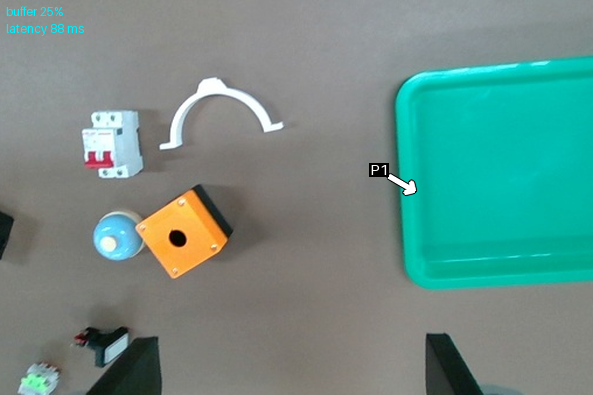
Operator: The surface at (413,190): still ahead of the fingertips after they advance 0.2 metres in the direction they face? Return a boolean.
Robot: True
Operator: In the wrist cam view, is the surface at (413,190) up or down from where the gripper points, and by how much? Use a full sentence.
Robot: Viewed through the wrist-mounted camera, the surface at (413,190) is displaced vertically from the gripper's boresight by 0.004 metres up.
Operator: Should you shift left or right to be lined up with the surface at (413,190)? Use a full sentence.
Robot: The side of the gripper that the surface at (413,190) is on is the right.
